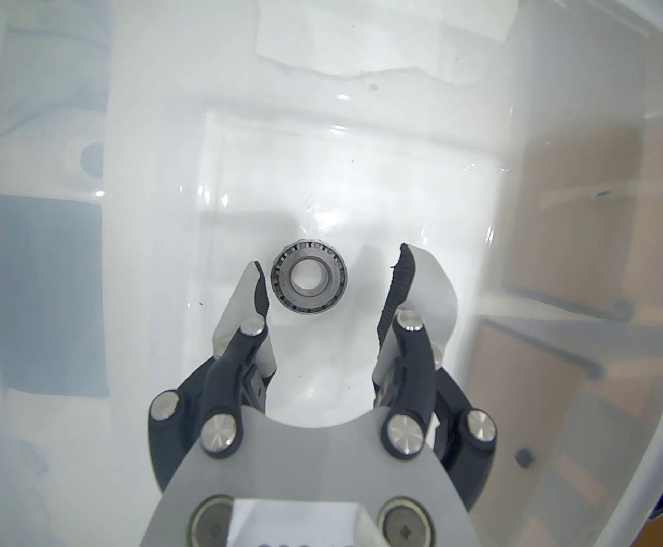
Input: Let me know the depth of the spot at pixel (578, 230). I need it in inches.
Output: Around 3.9 inches.
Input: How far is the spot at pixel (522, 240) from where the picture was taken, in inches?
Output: 5.0 inches from the camera.
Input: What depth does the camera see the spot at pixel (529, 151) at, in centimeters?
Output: Roughly 13.0 centimeters.
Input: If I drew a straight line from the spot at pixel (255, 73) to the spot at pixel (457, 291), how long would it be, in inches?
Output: roughly 6.5 inches
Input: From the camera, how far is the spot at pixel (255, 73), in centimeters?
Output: The spot at pixel (255, 73) sits about 12.2 centimeters away.
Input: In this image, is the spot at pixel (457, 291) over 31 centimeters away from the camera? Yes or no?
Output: No
